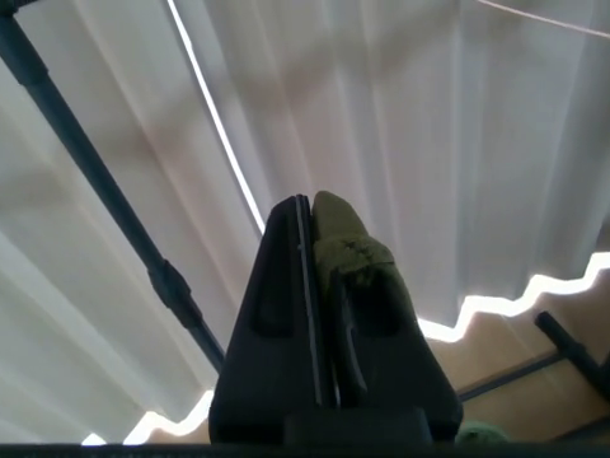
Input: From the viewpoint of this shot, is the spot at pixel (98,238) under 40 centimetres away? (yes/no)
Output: no
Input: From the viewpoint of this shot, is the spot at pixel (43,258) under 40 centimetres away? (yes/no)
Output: no
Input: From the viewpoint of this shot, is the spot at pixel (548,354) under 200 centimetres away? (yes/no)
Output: yes
